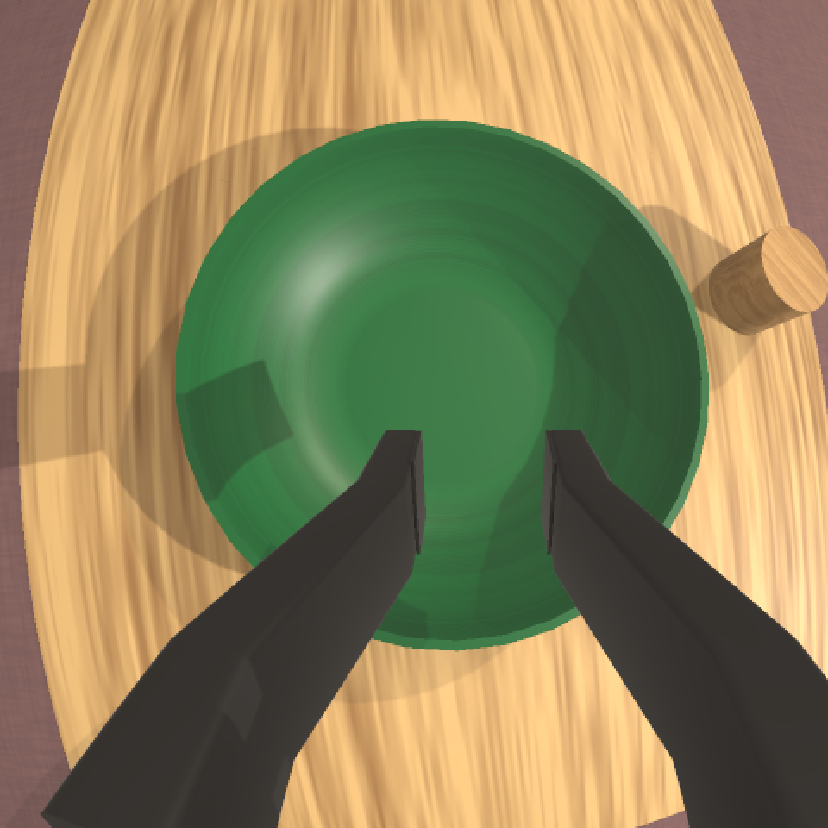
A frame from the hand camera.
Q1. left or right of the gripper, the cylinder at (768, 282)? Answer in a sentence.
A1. In this image, the cylinder at (768, 282) sits on the gripper's right.

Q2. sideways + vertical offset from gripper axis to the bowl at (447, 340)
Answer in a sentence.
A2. Centering the claw on the bowl at (447, 340) means moving it 1.2 centimeters left and 0.9 centimeters up.

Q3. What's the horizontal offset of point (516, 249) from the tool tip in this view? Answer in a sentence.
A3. The lateral offset of point (516, 249) from the gripper fingertips is 1.2 centimeters right.

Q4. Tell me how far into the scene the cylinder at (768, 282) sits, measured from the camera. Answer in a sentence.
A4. By my estimate, the cylinder at (768, 282) is 19.1 centimeters from the camera.

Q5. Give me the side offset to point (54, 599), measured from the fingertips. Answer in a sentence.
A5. The lateral move that lines the hand up with point (54, 599) is 15.3 centimeters left.

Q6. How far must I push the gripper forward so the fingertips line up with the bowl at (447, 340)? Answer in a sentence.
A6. Along the tool axis, the bowl at (447, 340) sits beyond the tool tip by 7.9 centimeters.

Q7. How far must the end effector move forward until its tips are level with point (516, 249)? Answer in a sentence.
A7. Moving straight along its axis, the tool tip reaches the level of point (516, 249) after 9.4 centimeters.

